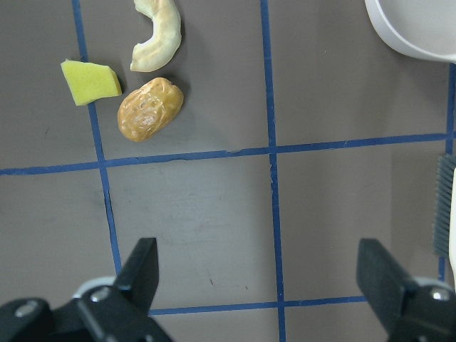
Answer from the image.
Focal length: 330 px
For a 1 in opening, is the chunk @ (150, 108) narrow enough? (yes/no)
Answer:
No
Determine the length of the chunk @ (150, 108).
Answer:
3.6 in
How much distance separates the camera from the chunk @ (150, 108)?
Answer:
15.7 in
